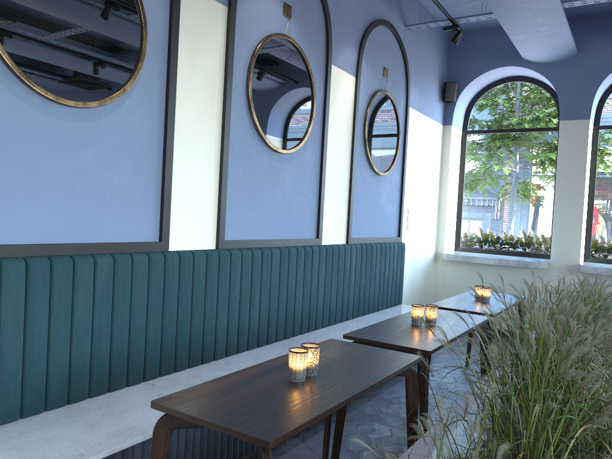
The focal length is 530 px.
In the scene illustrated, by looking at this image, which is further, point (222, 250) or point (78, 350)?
point (222, 250)

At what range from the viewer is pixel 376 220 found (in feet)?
17.8

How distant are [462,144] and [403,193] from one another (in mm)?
1990

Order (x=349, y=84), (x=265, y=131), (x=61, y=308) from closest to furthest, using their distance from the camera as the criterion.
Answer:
(x=61, y=308)
(x=265, y=131)
(x=349, y=84)

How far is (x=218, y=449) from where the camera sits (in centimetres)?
265

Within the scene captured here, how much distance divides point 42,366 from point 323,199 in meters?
2.62

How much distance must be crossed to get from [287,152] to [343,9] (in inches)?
61.0

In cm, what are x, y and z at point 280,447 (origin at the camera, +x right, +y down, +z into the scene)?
(-16, 131, 318)

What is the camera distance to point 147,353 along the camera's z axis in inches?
113

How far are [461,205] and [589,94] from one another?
2088 millimetres

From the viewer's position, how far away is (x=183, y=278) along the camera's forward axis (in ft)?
10.0

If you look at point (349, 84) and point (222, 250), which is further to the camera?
point (349, 84)

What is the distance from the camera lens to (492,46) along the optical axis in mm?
6726

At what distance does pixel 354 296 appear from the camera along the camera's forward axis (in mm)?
4940

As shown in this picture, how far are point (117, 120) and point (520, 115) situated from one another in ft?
19.1

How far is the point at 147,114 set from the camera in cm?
286

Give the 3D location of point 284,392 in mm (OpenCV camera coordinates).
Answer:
(-77, 591, 1922)

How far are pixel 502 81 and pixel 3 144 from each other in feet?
21.2

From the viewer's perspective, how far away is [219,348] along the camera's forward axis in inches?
132

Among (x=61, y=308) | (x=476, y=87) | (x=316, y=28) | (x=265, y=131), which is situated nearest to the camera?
(x=61, y=308)

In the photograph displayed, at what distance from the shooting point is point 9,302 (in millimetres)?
2211

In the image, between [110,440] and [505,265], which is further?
[505,265]

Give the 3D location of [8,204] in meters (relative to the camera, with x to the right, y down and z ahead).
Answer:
(-1.27, -0.11, 2.26)
